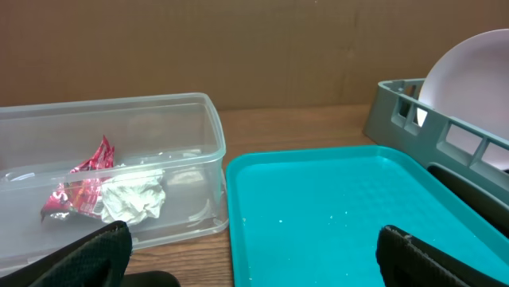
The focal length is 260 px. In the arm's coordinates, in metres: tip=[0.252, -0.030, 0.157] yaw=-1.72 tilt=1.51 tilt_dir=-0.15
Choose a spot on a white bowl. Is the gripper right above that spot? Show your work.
White bowl: pixel (465, 87)
Spot straight below the gripper: below the picture
Gap right in the picture ~ 0.312 m
Gap up in the picture ~ 0.305 m
Picture right, in the arm's axes = (cos(yaw), sin(yaw)) = (cos(-1.72), sin(-1.72)) = (-0.149, -0.989)
Picture up, in the arm's axes = (-sin(yaw), cos(yaw)) = (0.989, -0.149)
Move = gap right * picture right + gap up * picture up = 0.312 * (-0.149, -0.989) + 0.305 * (0.989, -0.149) = (0.255, -0.354) m
Goal = tip + move = (0.252, -0.030) + (0.255, -0.354) = (0.507, -0.384) m
Distance to move = sqrt(0.255**2 + (-0.354)**2) = 0.436 m
Lined up (within 0.02 m)? 0.436 >= 0.02, so no
